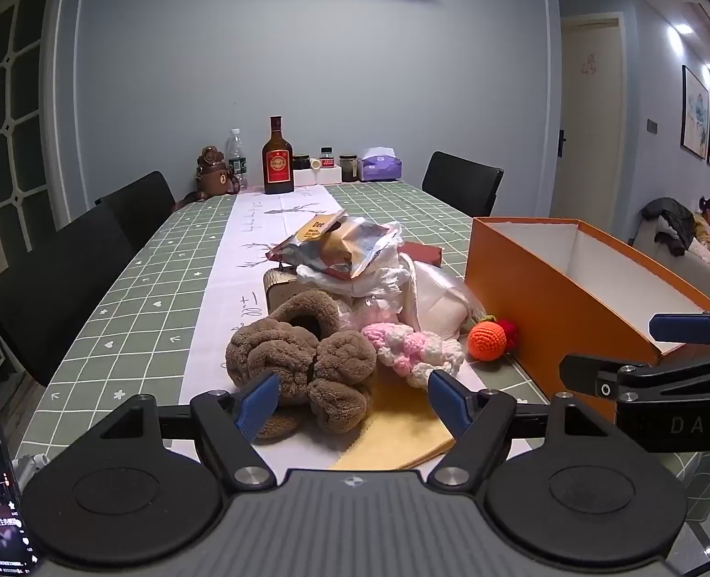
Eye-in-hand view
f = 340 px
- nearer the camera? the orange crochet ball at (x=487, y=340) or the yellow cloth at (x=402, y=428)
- I'd say the yellow cloth.
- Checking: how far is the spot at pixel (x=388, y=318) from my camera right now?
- That's 33.2 cm.
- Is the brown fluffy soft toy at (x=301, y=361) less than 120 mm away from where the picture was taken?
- no
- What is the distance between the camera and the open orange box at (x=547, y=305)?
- That's 28.6 cm.
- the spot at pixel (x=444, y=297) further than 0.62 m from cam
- no
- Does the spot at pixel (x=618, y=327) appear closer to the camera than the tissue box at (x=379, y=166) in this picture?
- yes
